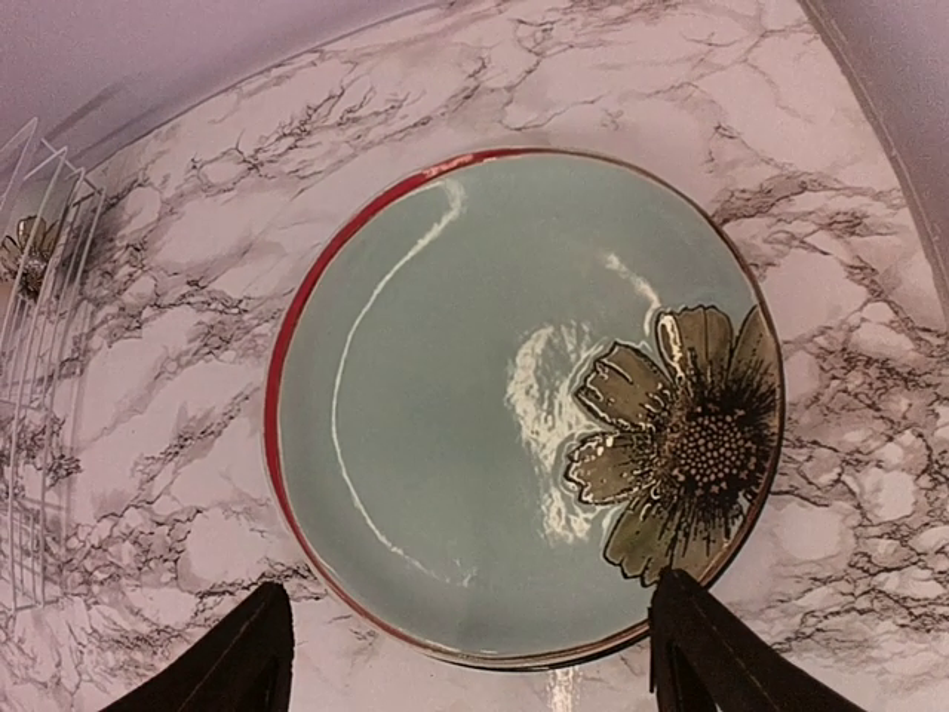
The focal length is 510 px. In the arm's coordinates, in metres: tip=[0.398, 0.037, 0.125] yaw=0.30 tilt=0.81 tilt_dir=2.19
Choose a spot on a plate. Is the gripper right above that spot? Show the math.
Plate: at (525, 404)
Where the gripper would land: (541, 562)
Error right in the image: about -0.005 m
Error up in the image: about 0.061 m
Image right, in the arm's axes = (cos(yaw), sin(yaw)) = (cos(0.30), sin(0.30)) = (0.955, 0.296)
Image up, in the arm's axes = (-sin(yaw), cos(yaw)) = (-0.296, 0.955)
Move = error right * image right + error up * image up = -0.005 * (0.955, 0.296) + 0.061 * (-0.296, 0.955) = (-0.023, 0.057) m
Target = tip + move = (0.398, 0.037) + (-0.023, 0.057) = (0.375, 0.094) m
Distance to move = sqrt((-0.023)^2 + 0.057^2) = 0.061 m
Lined up (within 0.02 m)? 0.061 >= 0.02, so no
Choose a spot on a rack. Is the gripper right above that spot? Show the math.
Rack: at (51, 203)
Where the gripper would land: (541, 562)
Error right in the image: about -0.365 m
Error up in the image: about 0.232 m
Image right, in the arm's axes = (cos(yaw), sin(yaw)) = (cos(0.30), sin(0.30)) = (0.955, 0.296)
Image up, in the arm's axes = (-sin(yaw), cos(yaw)) = (-0.296, 0.955)
Move = error right * image right + error up * image up = -0.365 * (0.955, 0.296) + 0.232 * (-0.296, 0.955) = (-0.417, 0.114) m
Target = tip + move = (0.398, 0.037) + (-0.417, 0.114) = (-0.019, 0.151) m
Distance to move = sqrt((-0.417)^2 + 0.114^2) = 0.432 m
Lined up (within 0.02 m)? 0.432 >= 0.02, so no
